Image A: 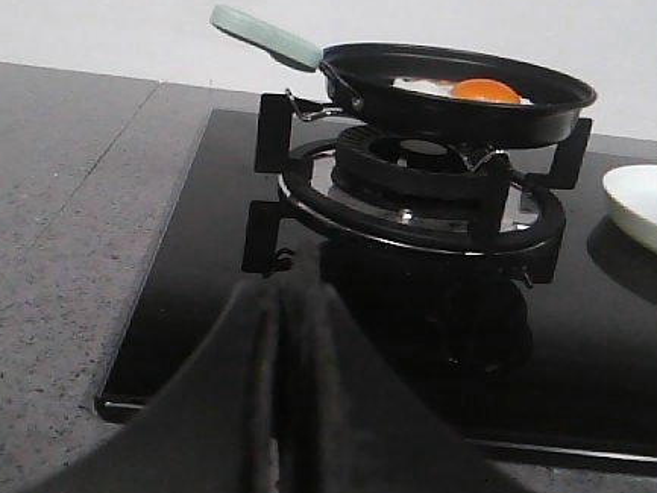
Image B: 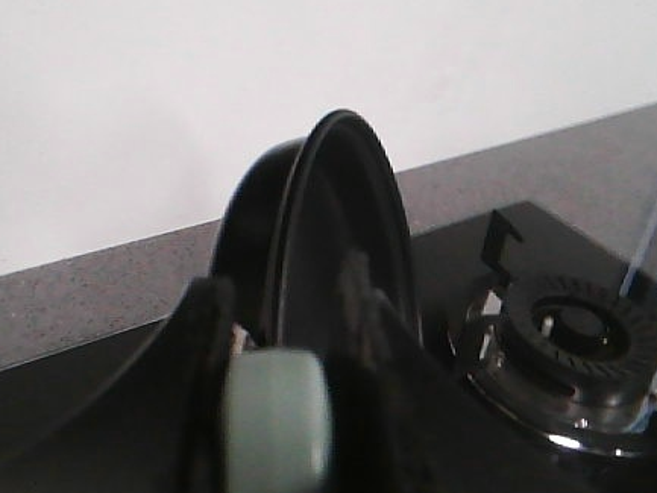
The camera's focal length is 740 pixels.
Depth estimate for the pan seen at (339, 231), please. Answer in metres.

0.264 m.

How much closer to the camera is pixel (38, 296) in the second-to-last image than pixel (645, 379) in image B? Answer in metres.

0.203 m.

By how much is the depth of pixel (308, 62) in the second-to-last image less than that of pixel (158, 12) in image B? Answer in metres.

0.138 m.

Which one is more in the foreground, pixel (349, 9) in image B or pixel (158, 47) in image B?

Pixel (158, 47) in image B.

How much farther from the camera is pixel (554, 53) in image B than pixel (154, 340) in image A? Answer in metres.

0.541 m.

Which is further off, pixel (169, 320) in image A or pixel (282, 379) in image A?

Pixel (169, 320) in image A.

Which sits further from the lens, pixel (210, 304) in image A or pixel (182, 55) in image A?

Pixel (182, 55) in image A.

